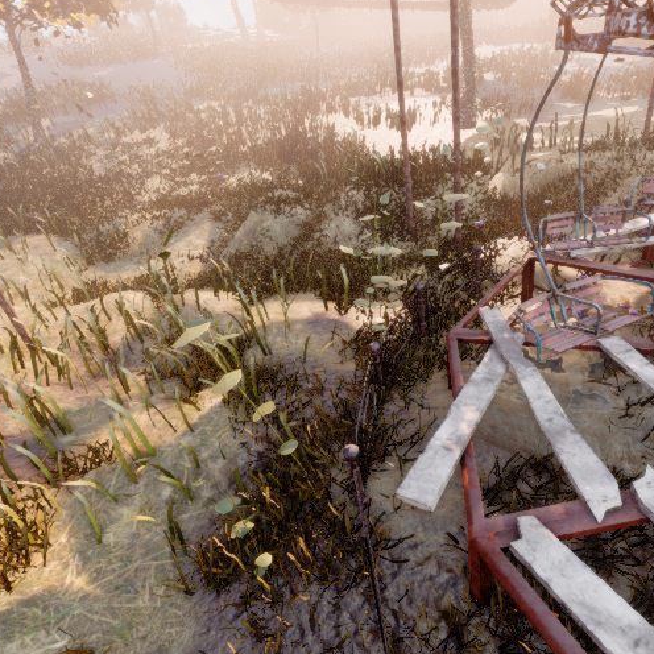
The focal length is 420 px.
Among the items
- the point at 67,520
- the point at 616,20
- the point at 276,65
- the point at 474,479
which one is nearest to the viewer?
the point at 616,20

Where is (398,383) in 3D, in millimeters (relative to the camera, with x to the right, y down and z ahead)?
(1163, 928, 6684)

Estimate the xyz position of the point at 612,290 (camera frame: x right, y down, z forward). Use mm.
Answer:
(5805, -700, 8455)

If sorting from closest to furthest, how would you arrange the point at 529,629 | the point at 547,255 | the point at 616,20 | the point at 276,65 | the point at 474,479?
the point at 616,20 < the point at 529,629 < the point at 474,479 < the point at 547,255 < the point at 276,65

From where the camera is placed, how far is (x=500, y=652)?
3.02 m

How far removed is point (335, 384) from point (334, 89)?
31.0 metres

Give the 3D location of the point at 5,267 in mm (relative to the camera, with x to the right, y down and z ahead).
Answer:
(-10963, -1958, 15090)

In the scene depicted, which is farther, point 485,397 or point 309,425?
point 309,425

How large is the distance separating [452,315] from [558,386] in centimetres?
278

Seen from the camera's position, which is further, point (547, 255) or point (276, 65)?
point (276, 65)

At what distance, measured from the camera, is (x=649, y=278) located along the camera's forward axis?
241 inches

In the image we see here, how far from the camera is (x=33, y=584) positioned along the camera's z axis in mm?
4371

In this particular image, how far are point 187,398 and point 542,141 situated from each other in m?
17.1

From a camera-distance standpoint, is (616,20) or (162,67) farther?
(162,67)

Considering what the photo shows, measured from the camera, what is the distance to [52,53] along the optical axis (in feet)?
160

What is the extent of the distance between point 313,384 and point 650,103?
14213 millimetres

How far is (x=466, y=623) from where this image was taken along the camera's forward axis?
119 inches

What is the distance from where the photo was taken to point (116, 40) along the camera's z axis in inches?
2229

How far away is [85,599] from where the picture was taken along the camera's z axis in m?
4.13

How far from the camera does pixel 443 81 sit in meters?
30.9

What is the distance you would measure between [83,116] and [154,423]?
33602mm

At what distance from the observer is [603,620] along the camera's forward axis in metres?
2.35

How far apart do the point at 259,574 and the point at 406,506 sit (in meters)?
1.62
